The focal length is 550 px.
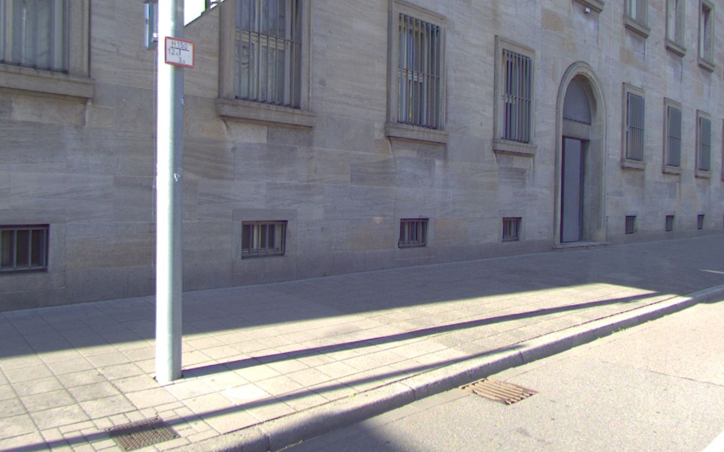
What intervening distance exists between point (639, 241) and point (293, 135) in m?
13.0

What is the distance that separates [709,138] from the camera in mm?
21630

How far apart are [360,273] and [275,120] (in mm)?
2782

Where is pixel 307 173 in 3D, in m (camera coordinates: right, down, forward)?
(-0.86, -0.79, 8.62)

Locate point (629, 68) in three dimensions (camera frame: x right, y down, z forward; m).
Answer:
(7.92, -4.52, 16.68)

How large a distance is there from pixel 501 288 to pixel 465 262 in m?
2.48

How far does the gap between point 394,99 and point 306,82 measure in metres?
1.96

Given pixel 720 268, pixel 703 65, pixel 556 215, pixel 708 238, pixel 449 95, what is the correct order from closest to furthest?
pixel 449 95 → pixel 720 268 → pixel 556 215 → pixel 708 238 → pixel 703 65

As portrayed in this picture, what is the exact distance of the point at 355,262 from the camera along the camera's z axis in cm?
938

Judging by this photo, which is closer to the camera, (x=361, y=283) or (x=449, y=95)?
(x=361, y=283)

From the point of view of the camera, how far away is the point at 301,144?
8504 millimetres

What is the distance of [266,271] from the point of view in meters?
8.14

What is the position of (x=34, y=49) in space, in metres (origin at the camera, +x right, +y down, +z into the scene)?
(-3.74, -1.94, 6.03)

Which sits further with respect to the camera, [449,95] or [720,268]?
[720,268]

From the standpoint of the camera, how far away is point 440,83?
10616 mm

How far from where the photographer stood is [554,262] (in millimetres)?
11486

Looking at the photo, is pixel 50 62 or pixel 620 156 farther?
pixel 620 156

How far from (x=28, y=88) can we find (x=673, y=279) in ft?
34.2

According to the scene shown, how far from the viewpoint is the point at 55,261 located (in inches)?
243

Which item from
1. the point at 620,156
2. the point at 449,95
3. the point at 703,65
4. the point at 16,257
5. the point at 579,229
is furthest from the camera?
the point at 703,65

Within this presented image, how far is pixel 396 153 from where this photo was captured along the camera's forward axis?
9.96m

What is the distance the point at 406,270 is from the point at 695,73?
17.0m

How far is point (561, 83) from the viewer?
1400 cm
